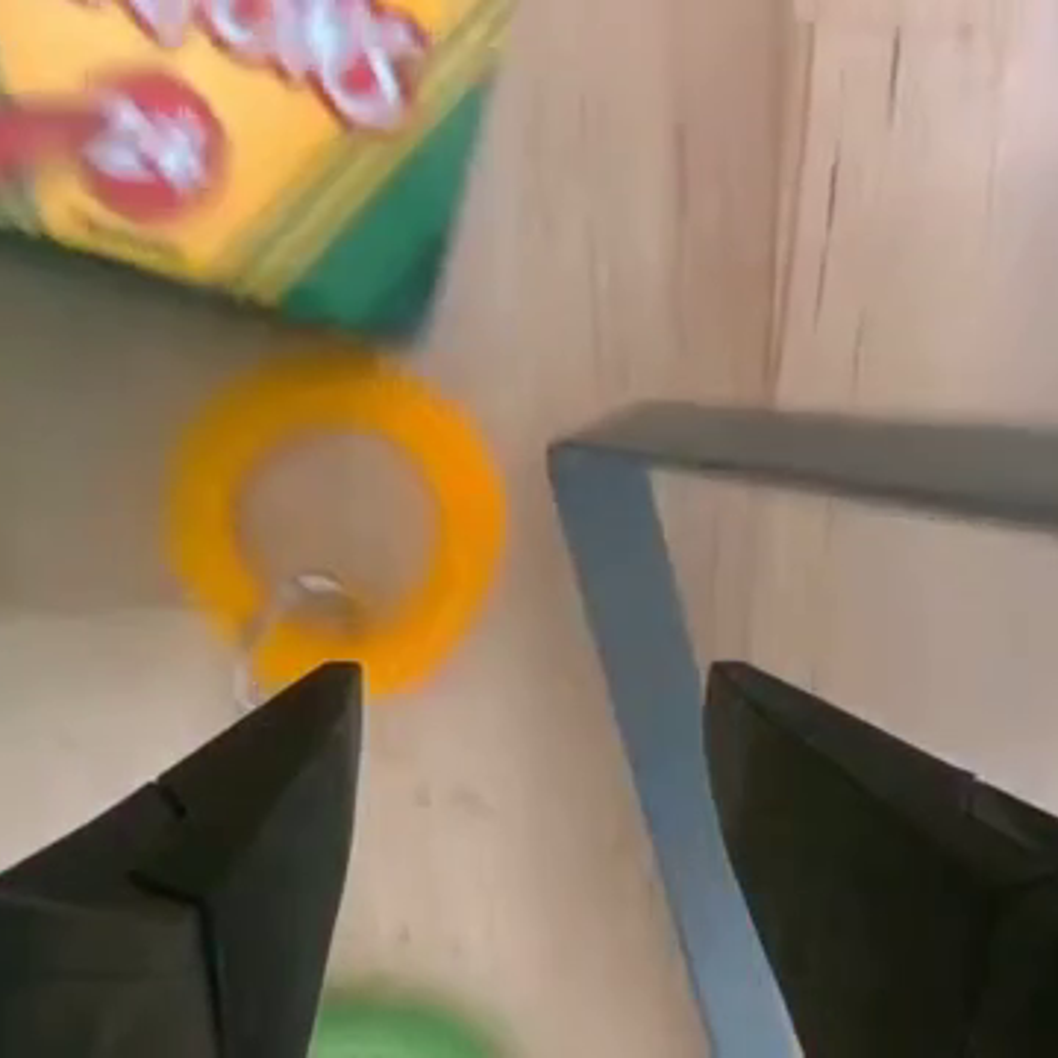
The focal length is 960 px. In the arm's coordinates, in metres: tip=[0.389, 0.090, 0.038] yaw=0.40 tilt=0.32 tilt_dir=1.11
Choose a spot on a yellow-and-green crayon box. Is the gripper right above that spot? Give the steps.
Yellow-and-green crayon box: at (157, 119)
Spot straight below the gripper: (461, 616)
Gap right in the picture: about -0.041 m
Gap up in the picture: about 0.064 m
Picture right, in the arm's axes = (cos(yaw), sin(yaw)) = (cos(0.40), sin(0.40)) = (0.921, 0.389)
Picture up, in the arm's axes = (-sin(yaw), cos(yaw)) = (-0.389, 0.921)
Move = gap right * picture right + gap up * picture up = -0.041 * (0.921, 0.389) + 0.064 * (-0.389, 0.921) = (-0.063, 0.043) m
New position = tip + move = (0.389, 0.090) + (-0.063, 0.043) = (0.326, 0.133) m
Length of the move = sqrt((-0.063)^2 + 0.043^2) = 0.076 m
Lined up (within 0.02 m)? 0.076 >= 0.02, so no
